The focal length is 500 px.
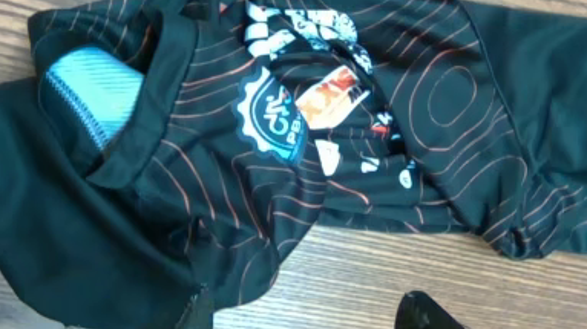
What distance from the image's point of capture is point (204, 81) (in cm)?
24.7

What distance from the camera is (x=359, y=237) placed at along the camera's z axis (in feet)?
1.035

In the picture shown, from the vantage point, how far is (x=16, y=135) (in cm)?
23.9

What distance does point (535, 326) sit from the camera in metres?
0.356

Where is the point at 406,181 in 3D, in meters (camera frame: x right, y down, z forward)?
(0.071, 0.010, 0.309)

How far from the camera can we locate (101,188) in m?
0.238

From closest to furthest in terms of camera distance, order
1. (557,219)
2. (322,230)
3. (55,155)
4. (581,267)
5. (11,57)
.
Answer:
(55,155) → (11,57) → (322,230) → (557,219) → (581,267)

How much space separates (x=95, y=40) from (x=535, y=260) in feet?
1.040

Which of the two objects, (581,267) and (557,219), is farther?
(581,267)

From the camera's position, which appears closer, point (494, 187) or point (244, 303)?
point (244, 303)

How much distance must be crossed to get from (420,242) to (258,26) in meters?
0.172

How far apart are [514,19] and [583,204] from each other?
5.43 inches

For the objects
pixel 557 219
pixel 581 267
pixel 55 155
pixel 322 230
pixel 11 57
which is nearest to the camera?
pixel 55 155

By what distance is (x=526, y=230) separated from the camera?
329 mm

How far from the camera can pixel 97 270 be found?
0.253m

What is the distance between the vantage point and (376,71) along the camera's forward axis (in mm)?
294

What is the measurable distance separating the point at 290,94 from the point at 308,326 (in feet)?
0.473

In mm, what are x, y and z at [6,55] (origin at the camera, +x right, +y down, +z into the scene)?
(-148, -57, 258)

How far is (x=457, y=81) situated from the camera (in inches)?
12.13

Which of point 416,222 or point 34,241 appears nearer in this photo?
point 34,241

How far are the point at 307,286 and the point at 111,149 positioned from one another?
14.9 cm

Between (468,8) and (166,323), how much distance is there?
303 mm

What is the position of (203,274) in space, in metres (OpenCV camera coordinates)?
(-0.045, 0.055, 0.256)
